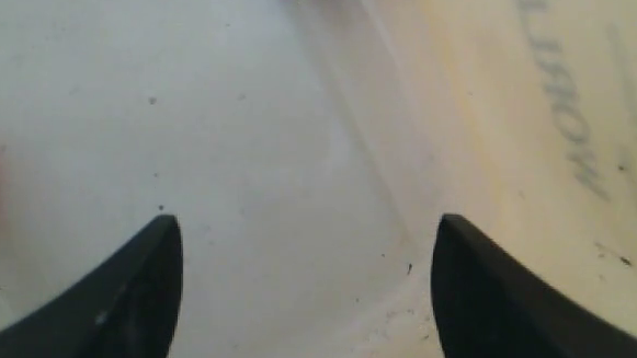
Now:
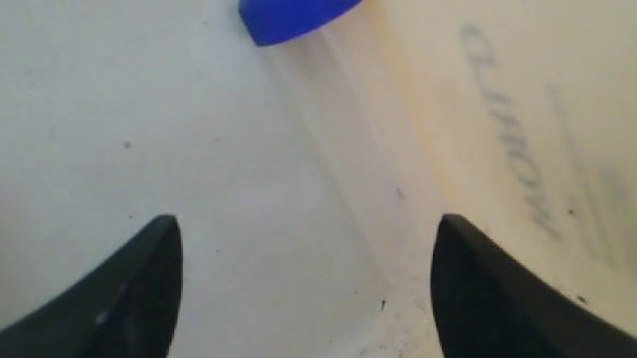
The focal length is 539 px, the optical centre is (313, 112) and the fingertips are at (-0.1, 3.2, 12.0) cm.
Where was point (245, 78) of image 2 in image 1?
[271, 32]
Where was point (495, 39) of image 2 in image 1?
out of view
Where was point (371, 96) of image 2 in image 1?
[403, 51]
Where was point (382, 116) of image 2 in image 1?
[414, 73]
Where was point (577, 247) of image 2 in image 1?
[626, 207]
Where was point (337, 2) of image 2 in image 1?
out of view
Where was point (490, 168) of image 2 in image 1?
[532, 126]
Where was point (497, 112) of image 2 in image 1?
[543, 61]
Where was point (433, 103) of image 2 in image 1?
[471, 57]
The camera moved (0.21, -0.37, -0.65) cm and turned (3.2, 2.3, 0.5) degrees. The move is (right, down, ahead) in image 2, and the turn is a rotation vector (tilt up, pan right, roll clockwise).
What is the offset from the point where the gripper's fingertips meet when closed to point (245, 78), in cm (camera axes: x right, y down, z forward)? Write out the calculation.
Same point in image 1: (271, 32)
Lens distortion: small
Corrected for the turn = (271, 32) rotated by (-3.2, -2.3, -0.5) degrees = (249, 63)
Parallax in y = 63 - 78 = -15 px
Pixels from centre = 63 - 112 = -49 px
Depth = (focal length * move down - pixels from centre * move ahead) / parallax = (539 * (-0.37) - (-49) * (-0.65)) / (-15) = (-199.43 - 31.85) / (-15) = -231.28 / (-15) = 15.4 cm
Right of the camera = (x - centre x) * depth / focal length = (245 - 313) * 15.4 / 539 = -1.9 cm
Down from the camera = (y - centre y) * depth / focal length = (78 - 112) * 15.4 / 539 = -1.0 cm
From the fingertips = (right, down, depth) - fingertips = (-1.9, -1.0, 15.4) - (-0.1, 3.2, 12.0) = (-1.8, -4.2, 3.4) cm
If I closed now, would that point be between the fingertips? no
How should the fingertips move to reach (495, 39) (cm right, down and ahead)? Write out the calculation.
Same point in image 1: out of view, so can't triangulate
Depth by eye ~ 12.0 cm
Right of the camera = (x - centre x) * depth / focal length = (495 - 313) * 12.0 / 539 = 4.1 cm
Down from the camera = (y - centre y) * depth / focal length = (39 - 112) * 12.0 / 539 = -1.6 cm
From the fingertips = (right, down, depth) - fingertips = (4.1, -1.6, 12.0) - (-0.1, 3.2, 12.0) = (4.2, -4.8, 0.0) cm
If I closed now, would that point be between the fingertips? no
